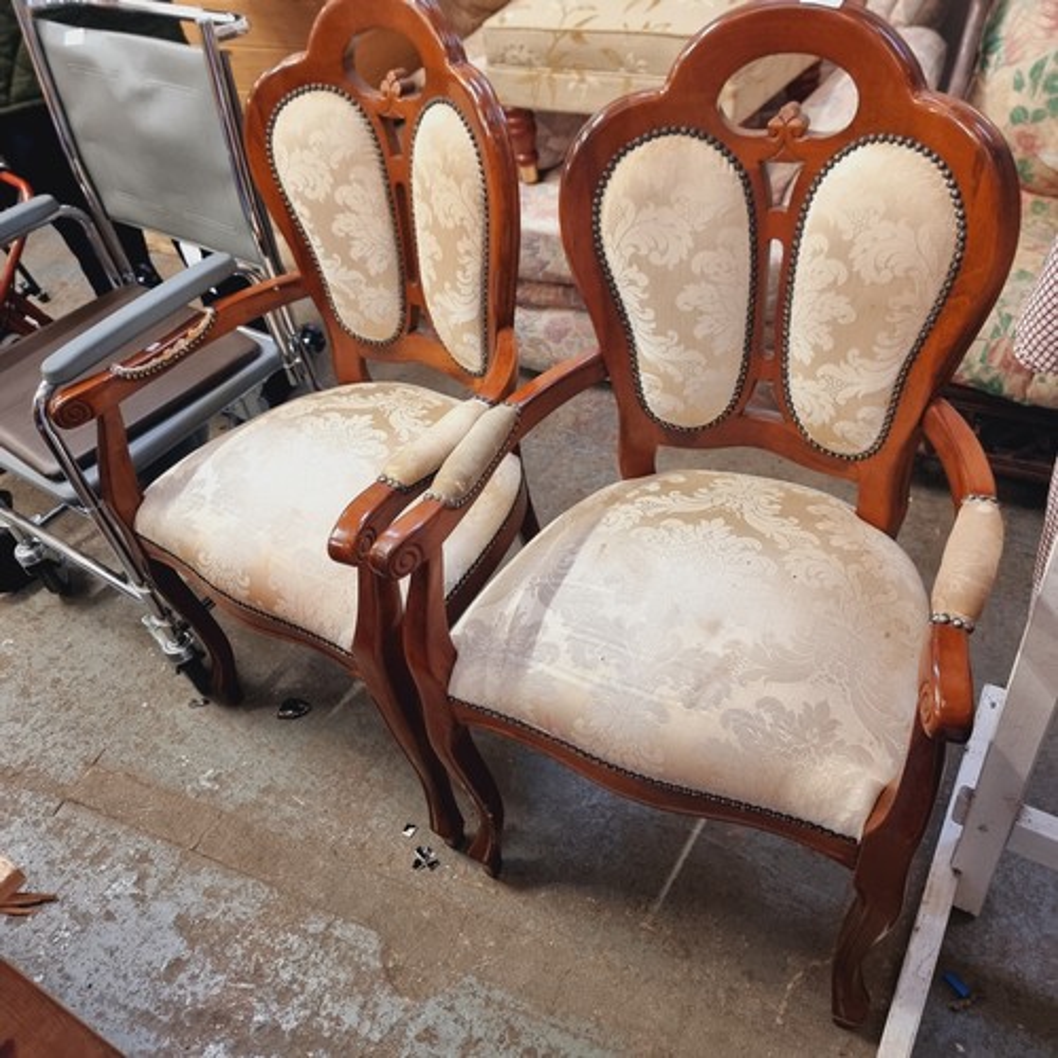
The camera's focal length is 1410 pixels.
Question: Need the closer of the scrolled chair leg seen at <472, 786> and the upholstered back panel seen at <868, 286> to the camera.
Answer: The upholstered back panel.

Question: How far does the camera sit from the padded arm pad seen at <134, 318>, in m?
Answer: 1.90 metres.

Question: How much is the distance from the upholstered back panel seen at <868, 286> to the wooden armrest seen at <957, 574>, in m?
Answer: 0.35 metres.

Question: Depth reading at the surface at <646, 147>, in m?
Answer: 1.62 metres.

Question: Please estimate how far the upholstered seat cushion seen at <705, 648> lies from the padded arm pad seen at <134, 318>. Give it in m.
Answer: 0.90 metres.

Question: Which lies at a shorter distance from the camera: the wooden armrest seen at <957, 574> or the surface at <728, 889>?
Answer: The wooden armrest seen at <957, 574>.

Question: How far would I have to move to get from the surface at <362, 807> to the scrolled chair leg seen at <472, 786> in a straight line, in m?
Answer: 0.31 metres.

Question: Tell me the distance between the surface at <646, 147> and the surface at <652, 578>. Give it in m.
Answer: 0.50 metres.

